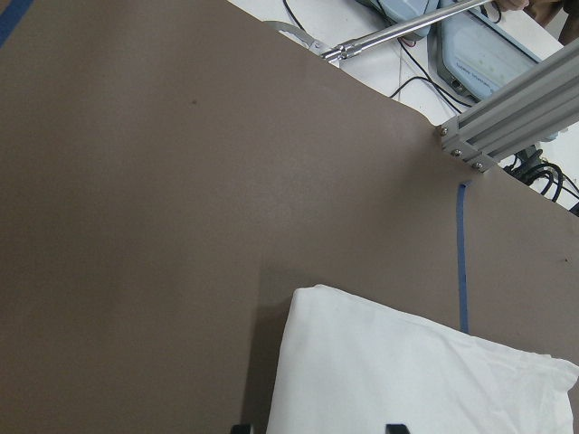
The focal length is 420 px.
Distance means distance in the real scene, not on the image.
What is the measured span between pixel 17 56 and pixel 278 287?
0.216 meters

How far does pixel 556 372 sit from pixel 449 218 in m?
0.181

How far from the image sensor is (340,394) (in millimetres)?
282

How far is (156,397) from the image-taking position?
0.742 feet

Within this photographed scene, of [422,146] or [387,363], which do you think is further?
[422,146]

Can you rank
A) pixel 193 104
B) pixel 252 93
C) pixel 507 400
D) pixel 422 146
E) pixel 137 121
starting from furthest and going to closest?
pixel 422 146 → pixel 507 400 → pixel 252 93 → pixel 193 104 → pixel 137 121

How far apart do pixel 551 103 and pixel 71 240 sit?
0.386 meters

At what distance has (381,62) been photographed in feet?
2.076

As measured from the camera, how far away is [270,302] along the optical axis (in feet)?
0.920

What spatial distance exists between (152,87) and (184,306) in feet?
0.504

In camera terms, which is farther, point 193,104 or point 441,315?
point 441,315

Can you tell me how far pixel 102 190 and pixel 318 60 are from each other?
23.9 centimetres

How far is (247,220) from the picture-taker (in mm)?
294

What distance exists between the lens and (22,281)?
21.3 centimetres

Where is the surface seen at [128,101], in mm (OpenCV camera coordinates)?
(-107, -78, 279)

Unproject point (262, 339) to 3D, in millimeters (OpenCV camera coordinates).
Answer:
(-17, 77, 269)

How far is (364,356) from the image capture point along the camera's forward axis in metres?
0.302

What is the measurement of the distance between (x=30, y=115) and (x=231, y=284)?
155mm

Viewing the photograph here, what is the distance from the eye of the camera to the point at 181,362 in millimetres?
239

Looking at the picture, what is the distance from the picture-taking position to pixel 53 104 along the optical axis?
253 millimetres

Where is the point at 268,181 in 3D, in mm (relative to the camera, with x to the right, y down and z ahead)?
(-16, -29, 315)

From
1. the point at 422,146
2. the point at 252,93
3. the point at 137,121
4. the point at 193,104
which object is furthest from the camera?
the point at 422,146

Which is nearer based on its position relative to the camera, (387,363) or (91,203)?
(91,203)
